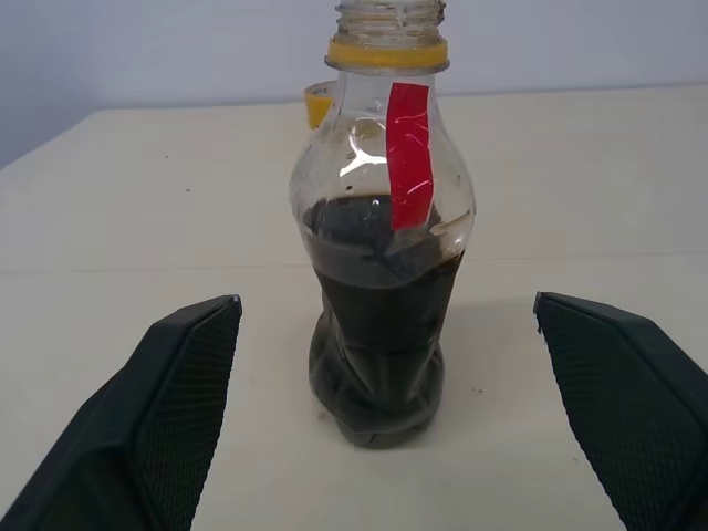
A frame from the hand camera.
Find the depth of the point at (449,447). 18.2 cm
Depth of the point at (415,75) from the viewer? 10.6 cm
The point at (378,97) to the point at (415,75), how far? 1.0 cm
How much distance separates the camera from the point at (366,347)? 14.2 cm
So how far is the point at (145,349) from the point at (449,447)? 14.7 cm
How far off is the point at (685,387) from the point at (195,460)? 7.6 cm
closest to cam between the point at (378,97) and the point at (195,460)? The point at (195,460)
